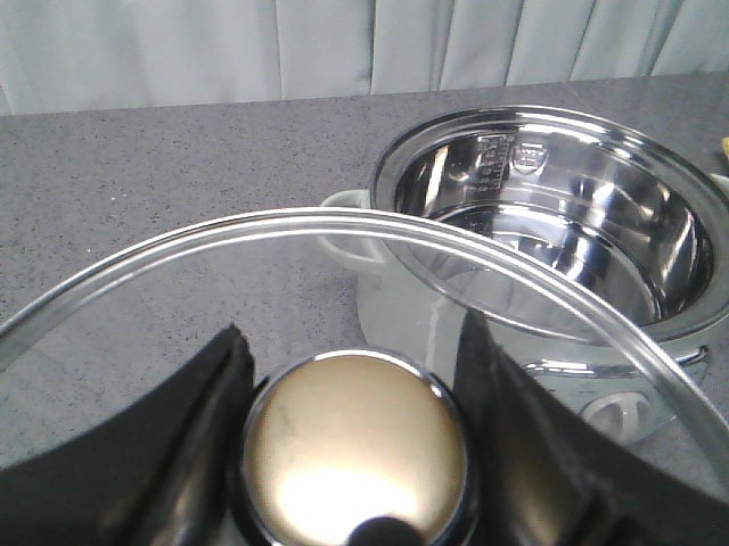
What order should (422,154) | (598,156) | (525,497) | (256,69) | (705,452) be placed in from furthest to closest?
(256,69) → (598,156) → (422,154) → (705,452) → (525,497)

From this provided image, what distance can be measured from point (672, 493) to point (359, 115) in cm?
66.2

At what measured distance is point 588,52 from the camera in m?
0.76

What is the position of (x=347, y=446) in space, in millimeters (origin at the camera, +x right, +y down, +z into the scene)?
(-3, 34, 96)

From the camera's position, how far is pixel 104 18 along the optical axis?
0.62 metres

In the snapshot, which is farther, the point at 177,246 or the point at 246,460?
the point at 177,246

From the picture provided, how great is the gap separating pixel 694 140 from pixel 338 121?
429 millimetres

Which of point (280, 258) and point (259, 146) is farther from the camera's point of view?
point (259, 146)

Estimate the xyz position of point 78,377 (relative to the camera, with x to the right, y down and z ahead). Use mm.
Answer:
(-209, 94, 409)

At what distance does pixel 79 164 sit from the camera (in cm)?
60.6

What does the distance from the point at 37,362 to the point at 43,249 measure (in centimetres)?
13.0

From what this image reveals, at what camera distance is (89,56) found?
0.64 metres

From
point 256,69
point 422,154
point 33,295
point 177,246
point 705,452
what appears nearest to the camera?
point 705,452

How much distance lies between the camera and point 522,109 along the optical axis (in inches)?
17.57

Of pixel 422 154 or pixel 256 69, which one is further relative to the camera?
pixel 256 69

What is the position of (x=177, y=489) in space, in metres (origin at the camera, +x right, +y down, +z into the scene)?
(-0.027, 0.034, 0.079)

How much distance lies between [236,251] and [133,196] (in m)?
0.14

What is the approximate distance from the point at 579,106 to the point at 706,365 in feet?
1.62

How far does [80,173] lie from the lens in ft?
1.95

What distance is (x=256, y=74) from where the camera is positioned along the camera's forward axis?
698 millimetres

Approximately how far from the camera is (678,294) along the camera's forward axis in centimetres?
37.3

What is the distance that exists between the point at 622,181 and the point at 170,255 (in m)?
0.36

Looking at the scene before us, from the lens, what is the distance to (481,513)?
0.10m
